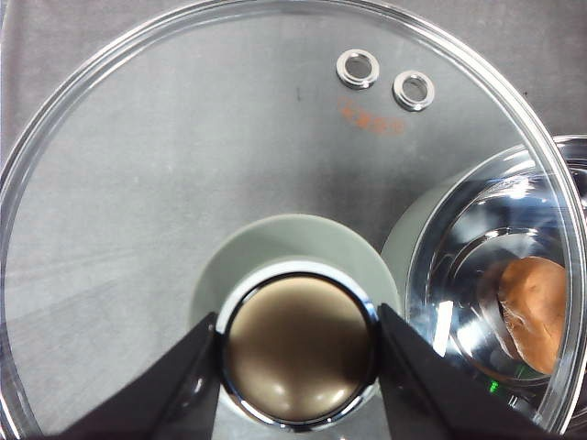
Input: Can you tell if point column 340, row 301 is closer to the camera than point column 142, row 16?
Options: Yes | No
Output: Yes
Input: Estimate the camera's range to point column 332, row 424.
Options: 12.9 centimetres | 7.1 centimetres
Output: 7.1 centimetres
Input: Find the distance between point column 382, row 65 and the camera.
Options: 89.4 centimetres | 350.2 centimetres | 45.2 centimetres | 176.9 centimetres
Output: 45.2 centimetres
